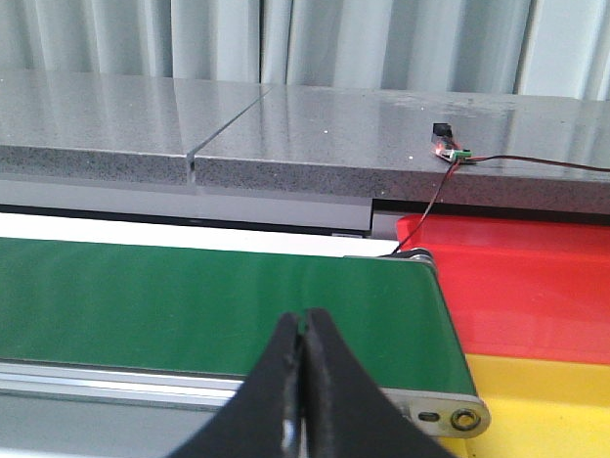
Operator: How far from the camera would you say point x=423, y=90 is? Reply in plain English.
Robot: The depth of point x=423, y=90 is 117.1 cm.
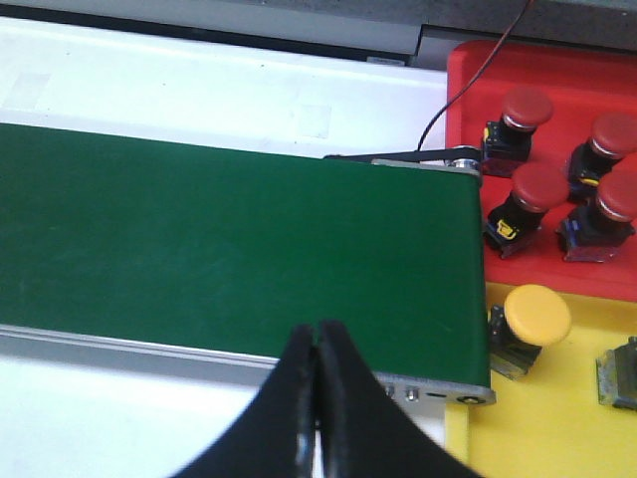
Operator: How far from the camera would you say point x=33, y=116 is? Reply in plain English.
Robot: The depth of point x=33, y=116 is 46.3 cm.
